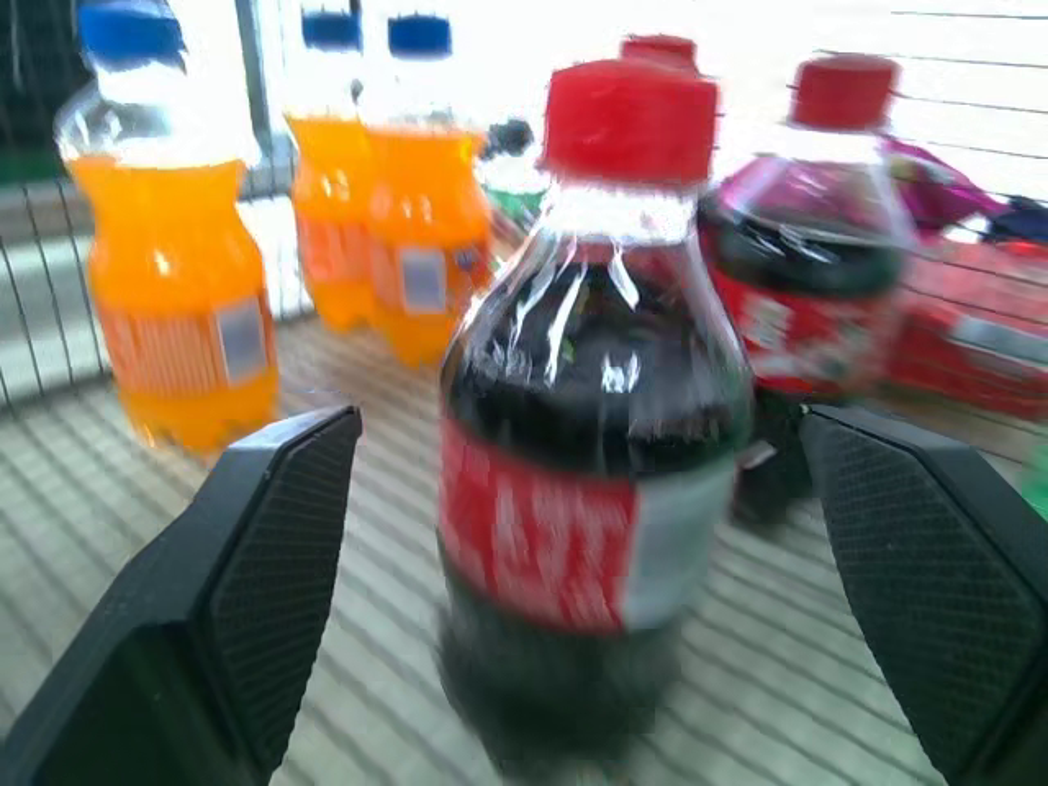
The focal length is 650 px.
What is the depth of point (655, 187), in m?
0.114
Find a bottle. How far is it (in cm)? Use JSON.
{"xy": [595, 377], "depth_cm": 11.6}
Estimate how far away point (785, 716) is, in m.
0.179
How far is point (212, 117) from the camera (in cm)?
23.5
